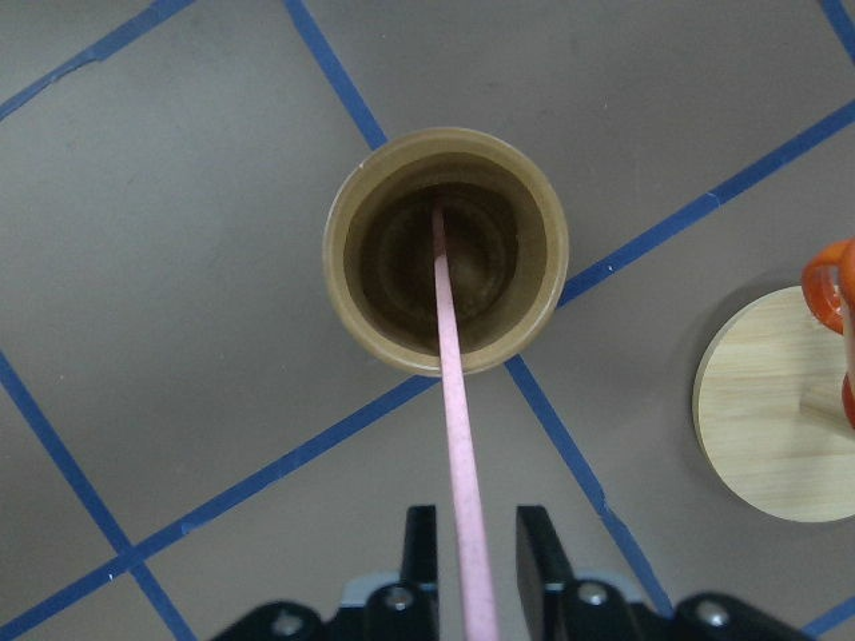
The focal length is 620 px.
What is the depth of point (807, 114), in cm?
32.3
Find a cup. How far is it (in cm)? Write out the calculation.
Pixel: (384, 190)
Endpoints: (322, 251), (568, 251)
Size in pixels = 568 - 322 = 246 px
True size ≈ 8.3 cm
Distance = focal length · true size / size in pixels = 620 · 8.3 / 246 = 20.9 cm
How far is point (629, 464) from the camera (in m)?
0.337
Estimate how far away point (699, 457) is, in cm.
33.6
